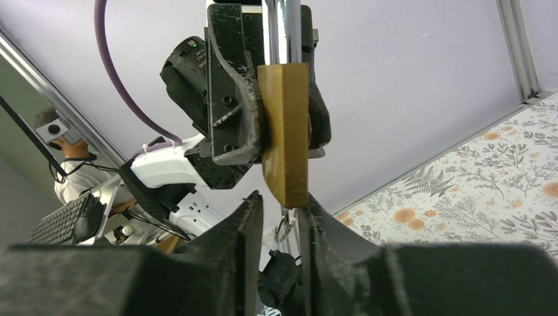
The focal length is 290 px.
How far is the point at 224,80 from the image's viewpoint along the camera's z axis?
17.8 cm

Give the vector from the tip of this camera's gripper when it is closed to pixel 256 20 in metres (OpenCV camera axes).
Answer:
(-0.016, -0.112, 0.041)

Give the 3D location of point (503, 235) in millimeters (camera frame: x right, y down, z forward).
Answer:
(381, 128, 484)

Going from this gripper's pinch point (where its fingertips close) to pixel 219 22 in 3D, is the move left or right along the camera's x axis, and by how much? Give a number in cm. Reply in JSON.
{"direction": "left", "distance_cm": 3.6}

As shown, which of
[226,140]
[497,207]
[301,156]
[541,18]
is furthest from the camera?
[541,18]

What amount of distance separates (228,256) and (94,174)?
34.49 inches

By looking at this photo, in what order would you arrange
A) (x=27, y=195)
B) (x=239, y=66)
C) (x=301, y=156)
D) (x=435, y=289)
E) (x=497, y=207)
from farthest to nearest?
(x=27, y=195) → (x=497, y=207) → (x=239, y=66) → (x=301, y=156) → (x=435, y=289)

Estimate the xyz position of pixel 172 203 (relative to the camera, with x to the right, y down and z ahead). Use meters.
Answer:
(-0.190, 0.073, 0.495)

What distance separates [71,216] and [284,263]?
0.590m

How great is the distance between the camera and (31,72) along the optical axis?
635 mm

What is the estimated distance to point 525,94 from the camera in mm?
766

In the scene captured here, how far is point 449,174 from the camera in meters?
0.668

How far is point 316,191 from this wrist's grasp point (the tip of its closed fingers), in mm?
707

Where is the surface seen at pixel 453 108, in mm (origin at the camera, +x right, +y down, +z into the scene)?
(475, -144, 780)

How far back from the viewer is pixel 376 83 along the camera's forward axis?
735 mm

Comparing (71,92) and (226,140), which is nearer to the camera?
(226,140)

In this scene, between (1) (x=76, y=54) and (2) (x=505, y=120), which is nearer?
(1) (x=76, y=54)

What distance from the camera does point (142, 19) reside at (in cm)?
63.0

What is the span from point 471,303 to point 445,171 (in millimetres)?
749

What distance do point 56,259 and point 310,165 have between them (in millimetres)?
786

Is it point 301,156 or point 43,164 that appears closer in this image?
point 301,156

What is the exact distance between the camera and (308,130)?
0.106 metres

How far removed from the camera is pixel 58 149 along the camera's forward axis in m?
0.727

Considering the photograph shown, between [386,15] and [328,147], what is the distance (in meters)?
0.354

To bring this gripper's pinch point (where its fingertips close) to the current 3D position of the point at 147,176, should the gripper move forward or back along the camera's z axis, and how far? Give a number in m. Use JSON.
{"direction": "forward", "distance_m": 0.298}

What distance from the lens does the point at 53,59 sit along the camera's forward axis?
64.5 centimetres

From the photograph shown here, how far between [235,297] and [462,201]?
640 millimetres
